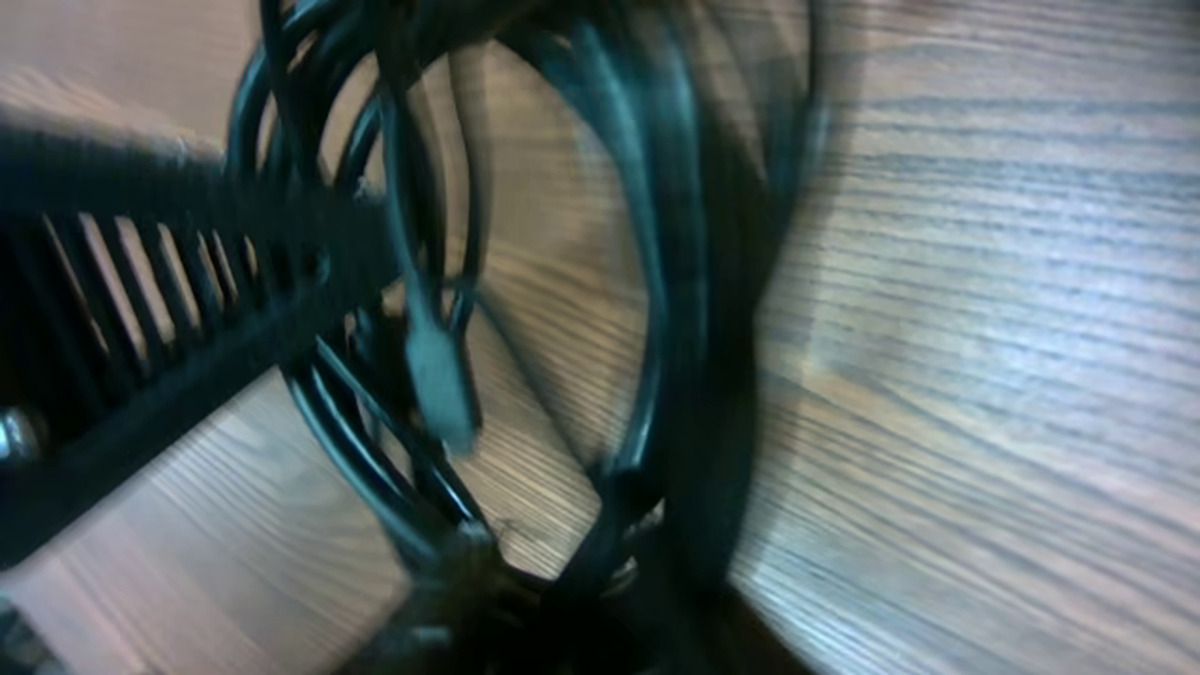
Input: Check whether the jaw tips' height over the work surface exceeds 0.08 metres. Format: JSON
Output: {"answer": true}
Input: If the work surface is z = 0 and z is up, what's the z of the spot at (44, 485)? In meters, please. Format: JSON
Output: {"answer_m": 0.203}
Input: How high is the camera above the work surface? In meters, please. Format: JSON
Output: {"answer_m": 0.243}
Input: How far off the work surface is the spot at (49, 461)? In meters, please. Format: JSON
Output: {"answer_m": 0.202}
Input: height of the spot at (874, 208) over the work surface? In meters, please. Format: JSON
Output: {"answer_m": 0.000}
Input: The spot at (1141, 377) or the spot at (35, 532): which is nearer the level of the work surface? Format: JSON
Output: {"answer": "spot at (1141, 377)"}
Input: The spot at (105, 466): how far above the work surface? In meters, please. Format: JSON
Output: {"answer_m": 0.196}
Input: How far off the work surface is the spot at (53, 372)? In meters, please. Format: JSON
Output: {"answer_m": 0.201}
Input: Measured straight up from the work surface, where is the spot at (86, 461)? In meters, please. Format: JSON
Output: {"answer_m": 0.198}
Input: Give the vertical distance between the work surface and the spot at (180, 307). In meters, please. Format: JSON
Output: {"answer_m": 0.188}
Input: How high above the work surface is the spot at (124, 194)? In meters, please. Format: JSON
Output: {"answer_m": 0.198}
